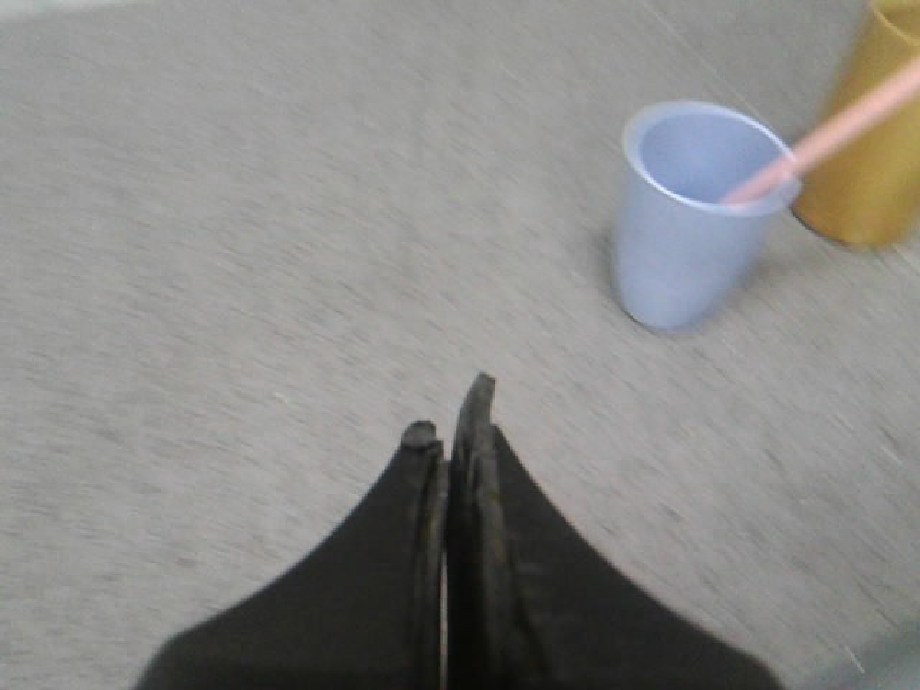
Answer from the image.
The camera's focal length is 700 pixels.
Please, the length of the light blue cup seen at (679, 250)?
11.5cm.
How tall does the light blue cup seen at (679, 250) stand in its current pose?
10.8cm.
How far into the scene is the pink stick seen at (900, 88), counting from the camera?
30.2cm.
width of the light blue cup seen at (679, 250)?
7.0cm.
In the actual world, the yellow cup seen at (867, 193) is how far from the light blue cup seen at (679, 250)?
16.4cm.
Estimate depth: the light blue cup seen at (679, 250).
34.6cm.
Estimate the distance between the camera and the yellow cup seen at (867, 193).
42.6cm.
